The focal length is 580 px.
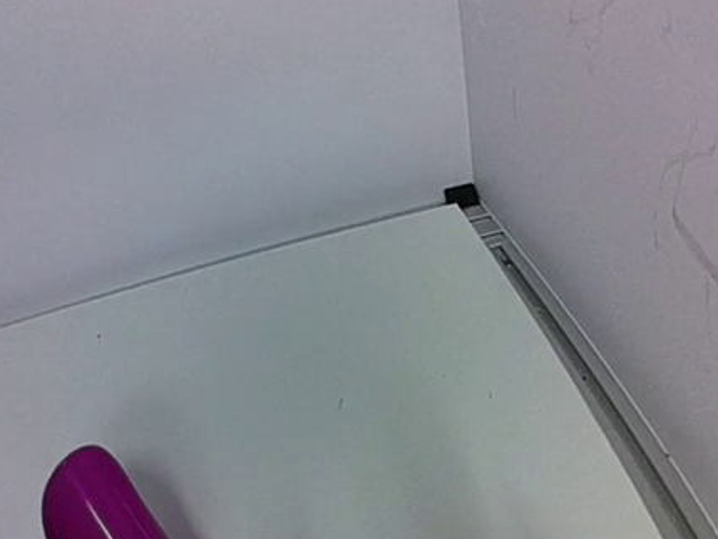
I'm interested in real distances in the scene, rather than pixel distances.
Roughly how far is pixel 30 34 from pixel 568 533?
0.495 m

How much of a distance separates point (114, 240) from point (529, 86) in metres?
0.372

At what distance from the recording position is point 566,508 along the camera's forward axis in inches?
10.08

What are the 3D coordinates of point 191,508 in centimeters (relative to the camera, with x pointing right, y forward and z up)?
(-9.4, 29.2, -13.2)

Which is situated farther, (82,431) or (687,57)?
(82,431)

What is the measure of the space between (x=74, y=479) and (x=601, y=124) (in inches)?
13.28

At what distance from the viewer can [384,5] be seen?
0.433 m

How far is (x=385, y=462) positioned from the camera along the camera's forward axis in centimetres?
30.0

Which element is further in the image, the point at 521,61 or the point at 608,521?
the point at 521,61

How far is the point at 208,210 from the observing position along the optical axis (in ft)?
1.632

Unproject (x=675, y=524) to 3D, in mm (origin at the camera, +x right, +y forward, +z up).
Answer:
(158, 235, -123)

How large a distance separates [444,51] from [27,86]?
346mm

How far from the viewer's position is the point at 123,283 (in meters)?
0.517

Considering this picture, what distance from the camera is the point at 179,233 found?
504mm

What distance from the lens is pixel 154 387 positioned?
1.244 feet

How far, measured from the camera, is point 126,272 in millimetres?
512

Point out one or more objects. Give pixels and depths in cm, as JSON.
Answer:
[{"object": "small black block", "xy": [461, 195], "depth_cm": 53.4}]

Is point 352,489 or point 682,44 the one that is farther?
point 352,489
